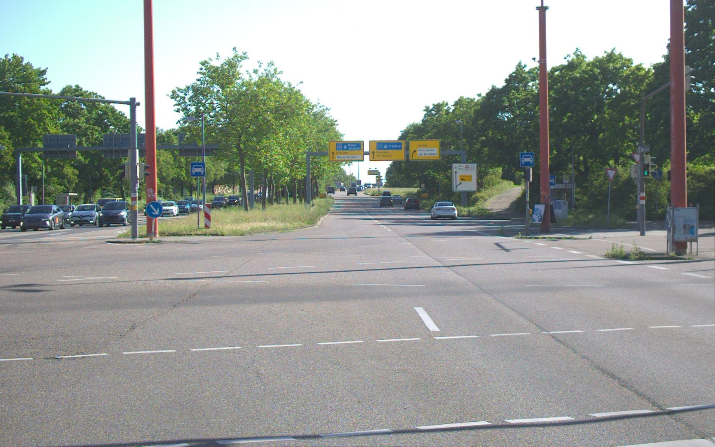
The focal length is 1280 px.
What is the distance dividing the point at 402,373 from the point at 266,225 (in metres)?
43.5

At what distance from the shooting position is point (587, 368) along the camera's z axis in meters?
11.7

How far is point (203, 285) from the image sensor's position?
2217 centimetres

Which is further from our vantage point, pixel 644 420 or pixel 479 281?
pixel 479 281

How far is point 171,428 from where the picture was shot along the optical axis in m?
8.63

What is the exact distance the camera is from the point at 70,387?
10577 mm

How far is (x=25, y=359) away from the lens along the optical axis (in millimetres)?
12451

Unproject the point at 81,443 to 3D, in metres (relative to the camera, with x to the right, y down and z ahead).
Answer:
(-1.72, 1.40, 8.05)

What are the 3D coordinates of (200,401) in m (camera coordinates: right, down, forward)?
(-1.21, 1.42, 9.96)

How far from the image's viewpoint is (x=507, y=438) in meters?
8.21

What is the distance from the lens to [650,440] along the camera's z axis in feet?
26.9

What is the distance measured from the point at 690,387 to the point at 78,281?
1501 cm

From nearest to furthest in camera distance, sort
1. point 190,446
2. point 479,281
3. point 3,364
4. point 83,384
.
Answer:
1. point 190,446
2. point 83,384
3. point 3,364
4. point 479,281

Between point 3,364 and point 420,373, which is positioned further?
point 3,364

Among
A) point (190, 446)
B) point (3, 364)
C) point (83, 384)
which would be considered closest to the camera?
point (190, 446)

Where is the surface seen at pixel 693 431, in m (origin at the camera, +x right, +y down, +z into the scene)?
(2.27, 1.42, 8.55)

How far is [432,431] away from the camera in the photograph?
28.0ft

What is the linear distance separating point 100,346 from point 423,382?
4.29m

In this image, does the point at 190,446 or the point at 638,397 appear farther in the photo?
the point at 638,397

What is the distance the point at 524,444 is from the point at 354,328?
7.38m

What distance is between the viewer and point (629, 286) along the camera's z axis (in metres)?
22.2

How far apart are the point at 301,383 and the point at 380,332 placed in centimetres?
397

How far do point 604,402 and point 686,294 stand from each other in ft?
36.3
